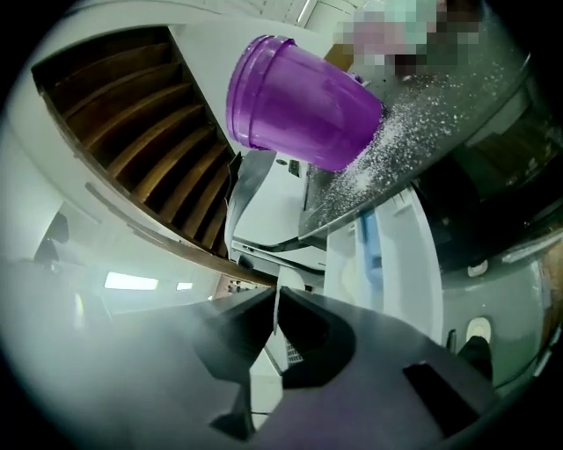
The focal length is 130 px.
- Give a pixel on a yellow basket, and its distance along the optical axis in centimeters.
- This photo doesn't show any yellow basket.
- Is a purple tub visible? Reply YES or NO.
- YES
- Looking at this photo, is point (196,185) or point (223,158) farther from where the picture was taken?
- Point (223,158)
